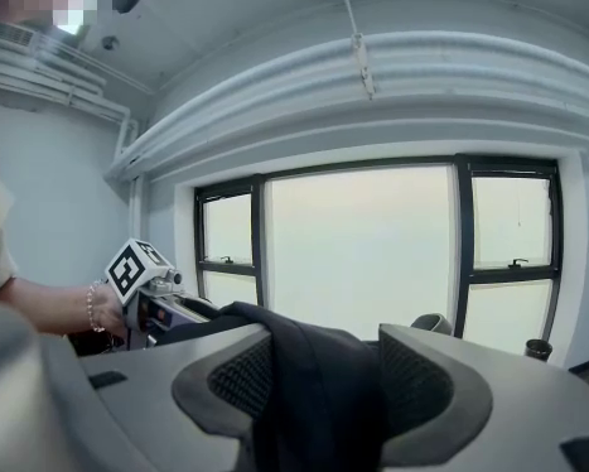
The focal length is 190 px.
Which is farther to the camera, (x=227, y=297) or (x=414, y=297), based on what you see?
(x=227, y=297)

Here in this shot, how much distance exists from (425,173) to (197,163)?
201.7 cm

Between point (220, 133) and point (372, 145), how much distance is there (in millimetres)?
1084

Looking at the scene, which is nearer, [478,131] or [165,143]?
[478,131]

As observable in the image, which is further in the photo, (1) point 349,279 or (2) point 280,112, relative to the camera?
(1) point 349,279

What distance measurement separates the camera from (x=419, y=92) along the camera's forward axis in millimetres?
748

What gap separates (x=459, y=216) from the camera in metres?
1.002

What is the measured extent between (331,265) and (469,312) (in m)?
1.150

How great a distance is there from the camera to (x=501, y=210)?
869 mm

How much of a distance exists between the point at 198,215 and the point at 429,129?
2327 millimetres

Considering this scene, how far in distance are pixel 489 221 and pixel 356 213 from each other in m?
1.018

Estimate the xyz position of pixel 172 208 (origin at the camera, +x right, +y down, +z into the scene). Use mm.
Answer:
(-1330, -285, 1951)

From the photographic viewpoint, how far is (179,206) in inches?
77.92

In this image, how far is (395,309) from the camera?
4.197ft

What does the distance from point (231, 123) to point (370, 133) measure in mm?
917

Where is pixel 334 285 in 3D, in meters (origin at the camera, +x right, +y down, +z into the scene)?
(0.320, 0.408, 1.494)

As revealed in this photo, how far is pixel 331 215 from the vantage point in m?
1.498

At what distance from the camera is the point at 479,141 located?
745 millimetres

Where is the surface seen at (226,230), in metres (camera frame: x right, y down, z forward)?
(-0.722, -0.059, 2.019)

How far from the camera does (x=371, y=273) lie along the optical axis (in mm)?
1360

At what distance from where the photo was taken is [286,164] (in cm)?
148.2

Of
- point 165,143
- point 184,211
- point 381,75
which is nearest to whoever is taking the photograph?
point 381,75

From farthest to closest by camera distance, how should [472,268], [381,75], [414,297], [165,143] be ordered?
[165,143] → [414,297] → [472,268] → [381,75]
